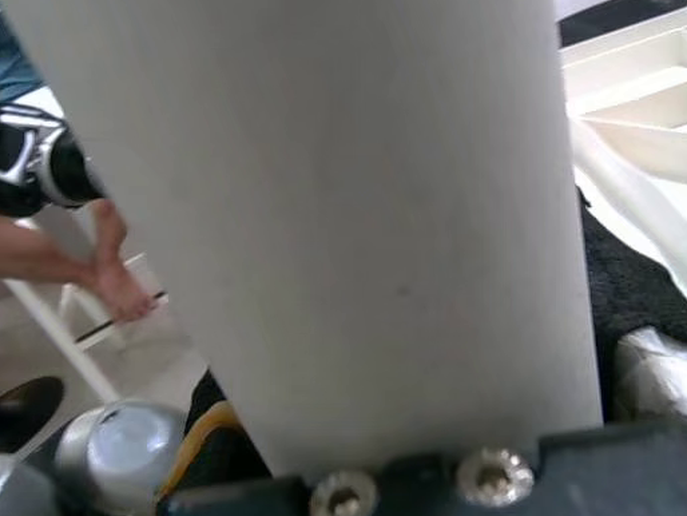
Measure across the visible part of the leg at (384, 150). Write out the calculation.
Real size ≈ 5.0 cm
Endpoints: (103, 183), (569, 129)
Size in the image = √((569 - 103)² + (183 - 129)²) = 469 px
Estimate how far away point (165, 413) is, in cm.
33.9
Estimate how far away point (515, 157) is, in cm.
5.4
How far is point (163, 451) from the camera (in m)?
0.314
